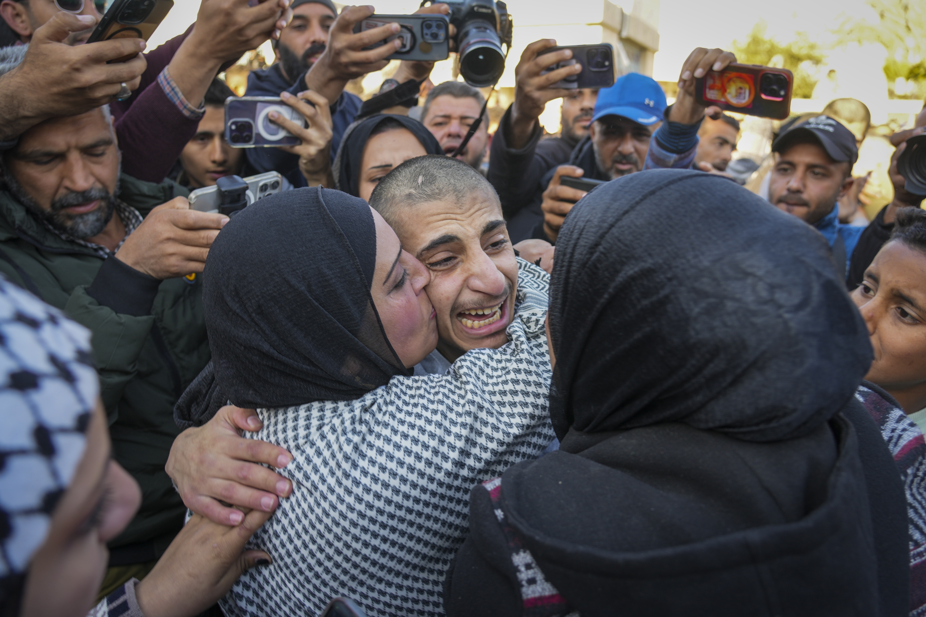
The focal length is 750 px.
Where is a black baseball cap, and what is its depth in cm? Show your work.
Position in the image: (824, 137)
Edge pixels: (782, 132), (857, 146)
Apparent span = √((857 - 782)² + (146 - 132)²) = 76 px
Physical span ≈ 16.8 cm
Distance = focal length · physical span / apparent span = 750 · 16.8 / 76 = 165.8 cm
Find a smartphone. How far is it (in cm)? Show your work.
Position in the image: (747, 90)
Edge pixels: (694, 86), (791, 92)
Apparent span = √((791 - 694)² + (92 - 86)²) = 97 px
Physical span ≈ 18.0 cm
Distance = focal length · physical span / apparent span = 750 · 18.0 / 97 = 139.2 cm
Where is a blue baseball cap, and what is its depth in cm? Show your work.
Position in the image: (632, 100)
Edge pixels: (594, 104), (665, 99)
Apparent span = √((665 - 594)² + (104 - 99)²) = 71 px
Physical span ≈ 16.1 cm
Distance = focal length · physical span / apparent span = 750 · 16.1 / 71 = 170.1 cm
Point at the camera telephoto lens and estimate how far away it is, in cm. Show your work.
Position in the image: (480, 54)
Edge pixels: (476, 19), (484, 87)
Apparent span = √((484 - 476)² + (87 - 19)²) = 68 px
Physical span ≈ 12.3 cm
Distance = focal length · physical span / apparent span = 750 · 12.3 / 68 = 135.7 cm
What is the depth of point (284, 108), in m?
1.32
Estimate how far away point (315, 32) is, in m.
1.94
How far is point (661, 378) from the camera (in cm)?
65.5
